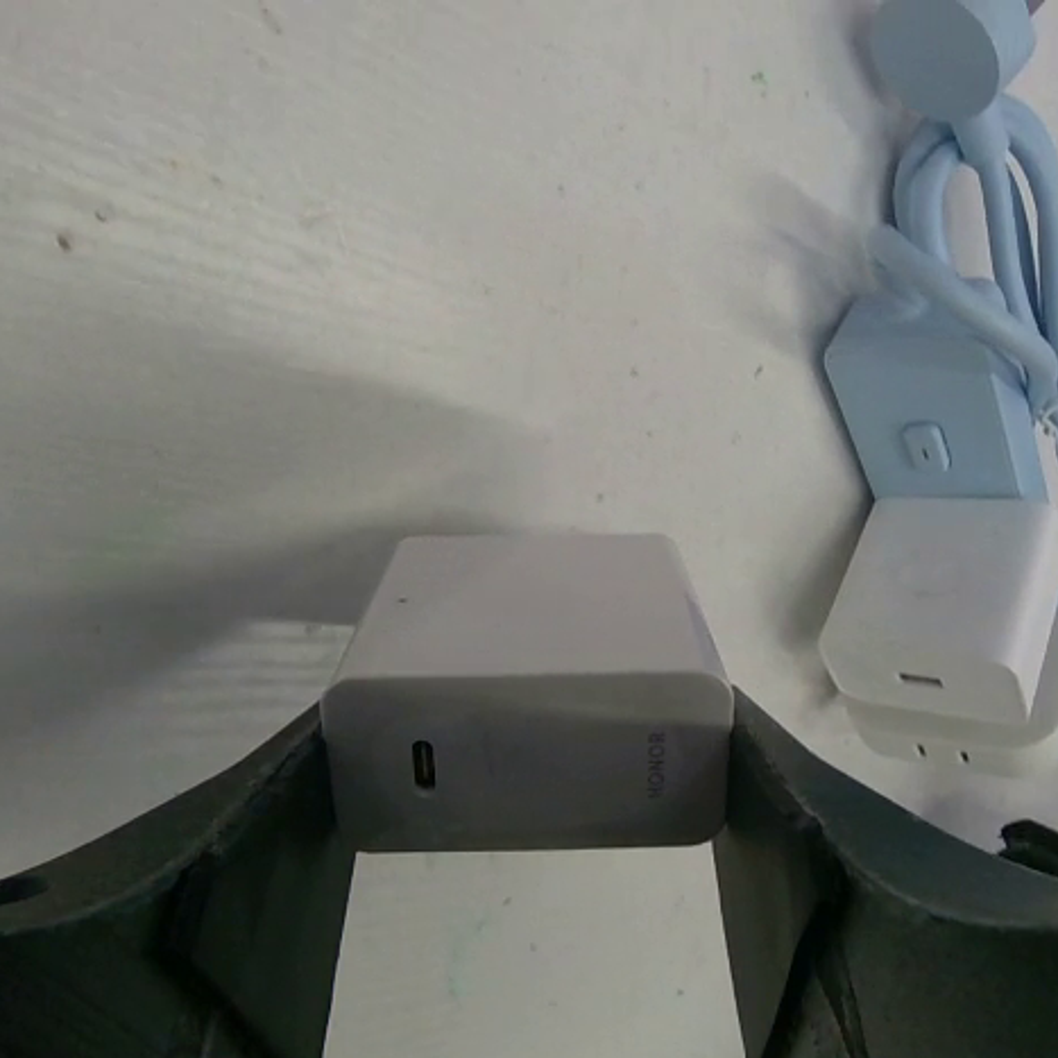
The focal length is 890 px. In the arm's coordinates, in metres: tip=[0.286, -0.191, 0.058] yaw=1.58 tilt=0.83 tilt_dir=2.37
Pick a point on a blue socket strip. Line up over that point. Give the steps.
Blue socket strip: pixel (934, 422)
Going straight down, the gripper lands at: (541, 696)
Gap right in the picture ≈ 0.145 m
Gap up in the picture ≈ 0.032 m
Picture right, in the arm's axes = (cos(yaw), sin(yaw)) = (cos(1.58), sin(1.58)) = (-0.009, 1.000)
Picture up, in the arm's axes = (-sin(yaw), cos(yaw)) = (-1.000, -0.009)
Move = gap right · picture right + gap up · picture up = 0.145 · (-0.009, 1.000) + 0.032 · (-1.000, -0.009) = (-0.033, 0.145) m
Goal = tip + move = (0.286, -0.191) + (-0.033, 0.145) = (0.253, -0.046) m
Length of the move = √((-0.033)² + 0.145²) = 0.149 m
Already lined up (within 0.02 m)? 0.149 ≥ 0.02, so no
